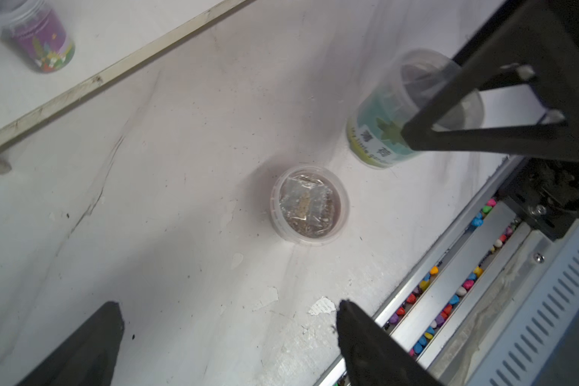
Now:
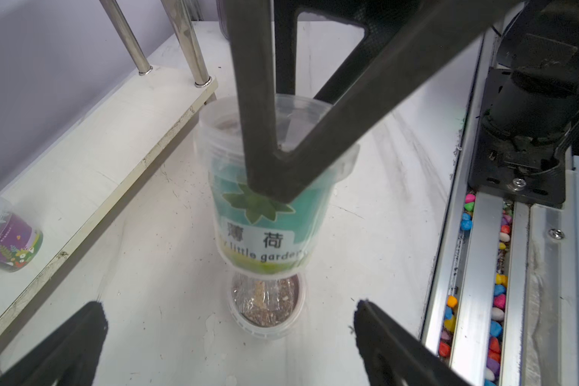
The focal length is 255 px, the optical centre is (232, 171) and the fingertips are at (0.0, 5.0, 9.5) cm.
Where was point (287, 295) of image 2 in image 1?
[327, 218]
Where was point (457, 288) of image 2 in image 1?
[441, 262]
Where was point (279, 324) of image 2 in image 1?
[312, 238]
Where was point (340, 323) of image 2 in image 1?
[343, 251]
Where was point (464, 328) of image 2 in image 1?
[433, 291]
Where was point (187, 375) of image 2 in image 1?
[199, 238]
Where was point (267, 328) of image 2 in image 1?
[299, 235]
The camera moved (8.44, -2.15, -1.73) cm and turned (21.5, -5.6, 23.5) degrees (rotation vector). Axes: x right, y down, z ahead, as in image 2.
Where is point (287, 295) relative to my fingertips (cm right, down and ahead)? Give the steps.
Same point in image 1: (327, 218)
Lens distortion: small
Without the rotation = (327, 218) rotated by (-21.5, 5.6, -23.5) degrees = (405, 273)
Shift in x = 405 − 287 = 118 px
Pixels from centre = 405 − 232 = 173 px
Depth = (focal length × move right − pixels from centre × move ahead) ÷ shift = (255 × 8.44 − 173 × (-1.73)) ÷ 118 = (2152.2 − (-299.29)) ÷ 118 = 2451.49 ÷ 118 = 20.8 cm
Right of the camera ≈ 4.4 cm
Down from the camera ≈ 9.5 cm
From the fingertips = (right, down, depth) − fingertips = (4.4, 9.5, 20.8) − (0.0, 5.0, 9.5) = (4.4, 4.5, 11.3) cm
Is that point where the fingertips would close? no
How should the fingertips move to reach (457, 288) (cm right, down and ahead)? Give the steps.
Same point in image 1: (441, 262)
Lens distortion: small
Without the rotation = (441, 262) rotated by (-21.5, 5.6, -23.5) degrees = (576, 271)
Shift in x = 576 − 457 = 119 px
Pixels from centre = 576 − 232 = 344 px
Depth = (focal length × move right − pixels from centre × move ahead) ÷ shift = (255 × 8.44 − 344 × (-1.73)) ÷ 119 = (2152.2 − (-595.12)) ÷ 119 = 2747.32 ÷ 119 = 23.1 cm
Right of the camera ≈ 20.4 cm
Down from the camera ≈ 9.9 cm
From the fingertips = (right, down, depth) − fingertips = (20.4, 9.9, 23.1) − (0.0, 5.0, 9.5) = (20.4, 4.9, 13.6) cm
Is that point where the fingertips would close? no
